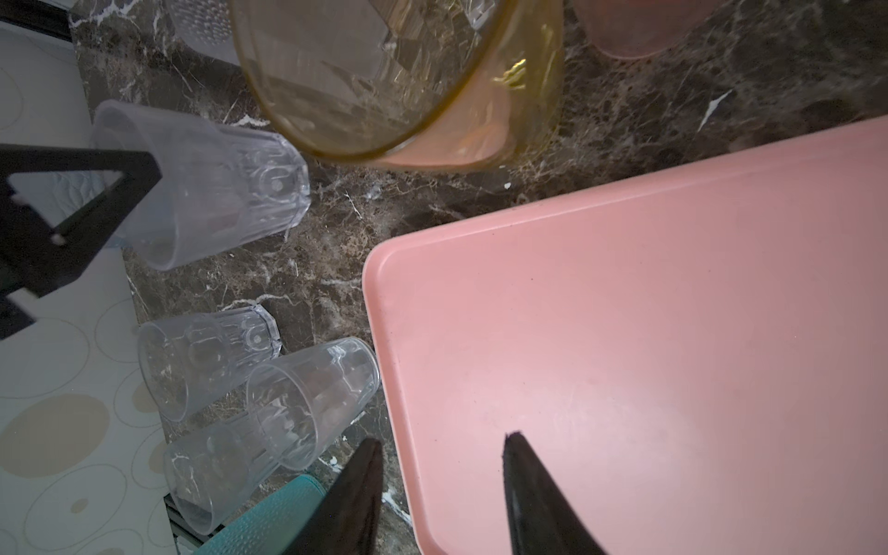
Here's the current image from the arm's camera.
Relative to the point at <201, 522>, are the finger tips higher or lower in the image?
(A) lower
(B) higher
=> B
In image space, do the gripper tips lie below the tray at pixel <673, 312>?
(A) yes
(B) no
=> A
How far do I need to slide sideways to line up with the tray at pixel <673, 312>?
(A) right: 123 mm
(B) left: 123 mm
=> A
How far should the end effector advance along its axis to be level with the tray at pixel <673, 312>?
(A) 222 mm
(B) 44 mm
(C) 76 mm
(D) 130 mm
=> C
